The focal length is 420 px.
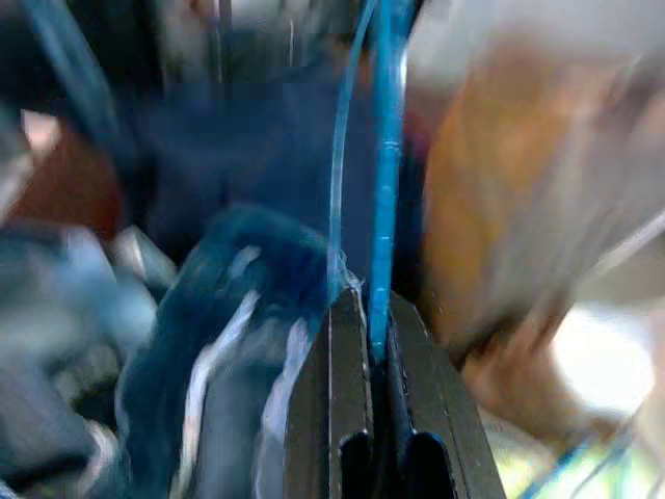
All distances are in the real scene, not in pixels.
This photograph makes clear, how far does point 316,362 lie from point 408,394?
18 mm

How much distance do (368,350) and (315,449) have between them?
22 millimetres

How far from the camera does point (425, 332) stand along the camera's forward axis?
84 mm

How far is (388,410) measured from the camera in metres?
0.076

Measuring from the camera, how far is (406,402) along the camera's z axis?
6.9 centimetres

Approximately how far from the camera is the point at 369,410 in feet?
0.222

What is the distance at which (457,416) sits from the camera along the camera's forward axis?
68mm

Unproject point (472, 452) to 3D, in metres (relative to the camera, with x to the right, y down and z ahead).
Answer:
(0.022, 0.032, 0.064)

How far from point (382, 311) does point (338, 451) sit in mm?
30

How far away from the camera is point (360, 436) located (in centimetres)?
6.4

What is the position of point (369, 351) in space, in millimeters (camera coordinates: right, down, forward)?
(7, 21, 81)

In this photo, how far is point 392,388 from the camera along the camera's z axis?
75mm

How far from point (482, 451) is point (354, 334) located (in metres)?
0.029

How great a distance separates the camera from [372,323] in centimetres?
8.4

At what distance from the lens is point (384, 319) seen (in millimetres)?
84

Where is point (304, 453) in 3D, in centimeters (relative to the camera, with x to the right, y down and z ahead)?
(-0.4, 3.2, 6.3)
